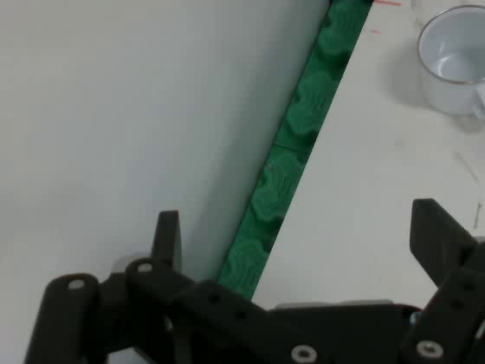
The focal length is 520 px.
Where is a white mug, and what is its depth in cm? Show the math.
Position in the image: (453, 60)
Edges: (450, 8), (450, 113)
Apparent span = 113 - 8 = 105 px
Real span ~ 10.5 cm
Depth = focal length * real span / apparent span = 520 * 10.5 / 105 = 52.0 cm
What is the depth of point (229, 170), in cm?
75.1
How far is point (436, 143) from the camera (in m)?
0.547
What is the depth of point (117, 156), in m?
0.533
